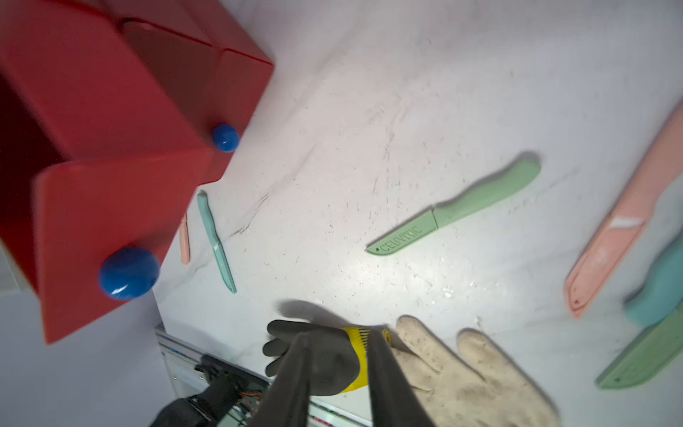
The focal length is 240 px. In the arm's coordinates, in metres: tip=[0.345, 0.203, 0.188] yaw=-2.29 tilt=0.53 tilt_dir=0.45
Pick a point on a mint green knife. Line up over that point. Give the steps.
Mint green knife: at (494, 190)
Going straight down, the gripper lands at: (419, 222)
Gap right in the image ≈ 0.060 m
Gap up in the image ≈ 0.035 m
Image right, in the arm's axes = (cos(yaw), sin(yaw)) = (cos(-2.29), sin(-2.29)) = (-0.659, -0.752)
Image up, in the arm's axes = (-sin(yaw), cos(yaw)) = (0.752, -0.659)
Move = gap right * image right + gap up * image up = 0.060 * (-0.659, -0.752) + 0.035 * (0.752, -0.659) = (-0.013, -0.068) m
Goal = tip + move = (0.345, 0.203) + (-0.013, -0.068) = (0.332, 0.135) m
Length of the move = sqrt((-0.013)^2 + (-0.068)^2) = 0.069 m
Lined up to begin with (within 0.02 m)? 0.069 >= 0.02, so no
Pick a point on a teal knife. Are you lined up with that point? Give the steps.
Teal knife: at (202, 200)
Going straight down, the gripper lands at: (419, 222)
Gap right in the image ≈ -0.349 m
Gap up in the image ≈ -0.021 m, after correcting for the viewing angle (in raw pixels, the point is above the landing spot)
Image right, in the arm's axes = (cos(yaw), sin(yaw)) = (cos(-2.29), sin(-2.29)) = (-0.659, -0.752)
Image up, in the arm's axes = (-sin(yaw), cos(yaw)) = (0.752, -0.659)
Move = gap right * image right + gap up * image up = -0.349 * (-0.659, -0.752) + (-0.021) * (0.752, -0.659) = (0.214, 0.276) m
Goal = tip + move = (0.345, 0.203) + (0.214, 0.276) = (0.559, 0.479) m
Length of the move = sqrt(0.214^2 + 0.276^2) = 0.349 m
Lined up (within 0.02 m)? 0.349 >= 0.02, so no
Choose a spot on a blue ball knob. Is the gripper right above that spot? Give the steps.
Blue ball knob: at (129, 272)
Going straight down, the gripper lands at: (419, 222)
Gap right in the image ≈ -0.135 m
Gap up in the image ≈ 0.000 m
Image right, in the arm's axes = (cos(yaw), sin(yaw)) = (cos(-2.29), sin(-2.29)) = (-0.659, -0.752)
Image up, in the arm's axes = (-sin(yaw), cos(yaw)) = (0.752, -0.659)
Move = gap right * image right + gap up * image up = -0.135 * (-0.659, -0.752) + 0.000 * (0.752, -0.659) = (0.089, 0.102) m
Goal = tip + move = (0.345, 0.203) + (0.089, 0.102) = (0.434, 0.305) m
Length of the move = sqrt(0.089^2 + 0.102^2) = 0.135 m
Lined up (within 0.02 m)? 0.135 >= 0.02, so no
